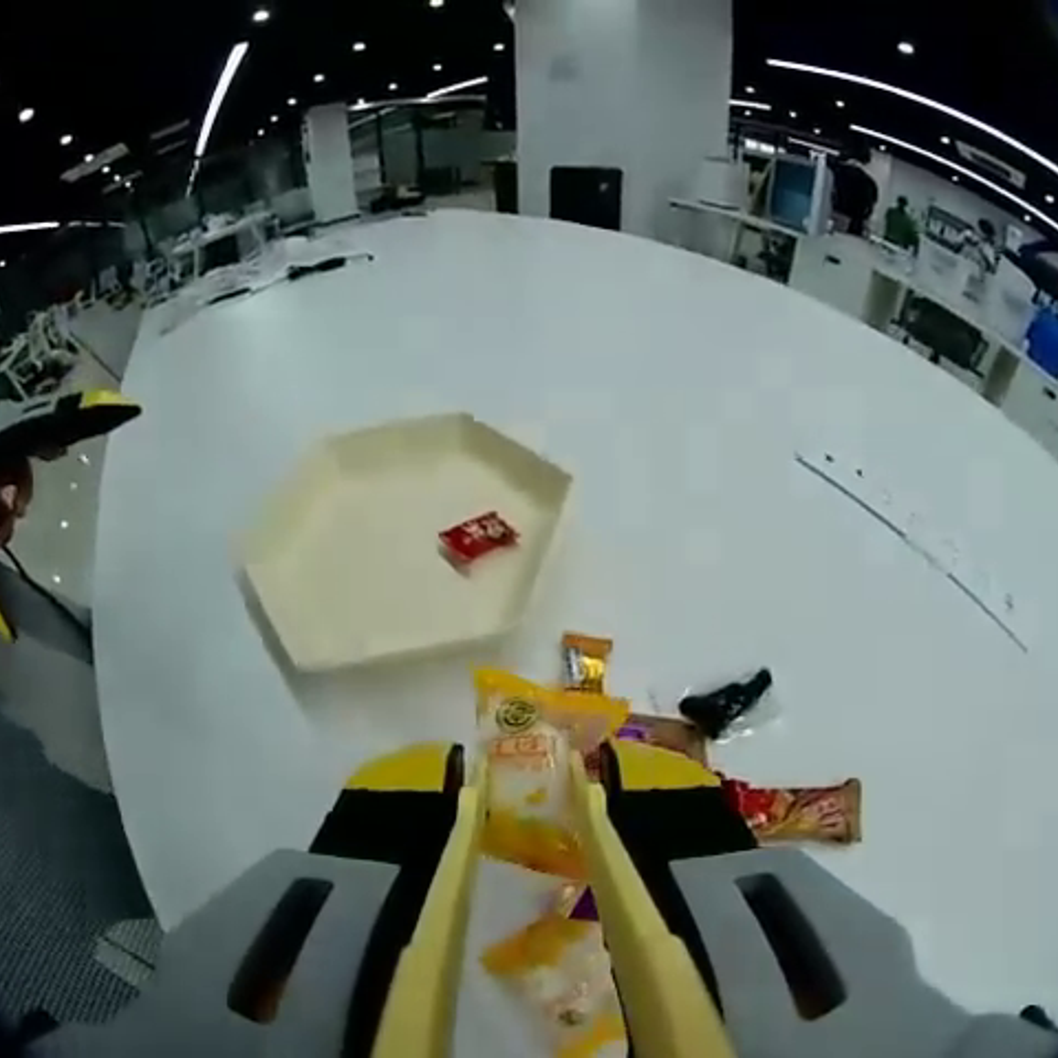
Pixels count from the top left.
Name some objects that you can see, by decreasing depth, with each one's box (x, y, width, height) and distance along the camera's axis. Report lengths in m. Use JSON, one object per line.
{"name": "black office chair", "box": [549, 165, 75, 66], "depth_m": 2.088}
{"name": "white cabinet", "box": [789, 236, 86, 84], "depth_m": 1.507}
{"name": "beige hexagonal tray", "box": [242, 414, 329, 258], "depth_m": 0.285}
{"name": "red snack packet", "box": [439, 511, 79, 62], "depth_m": 0.281}
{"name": "red snack packet", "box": [723, 776, 139, 68], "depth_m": 0.169}

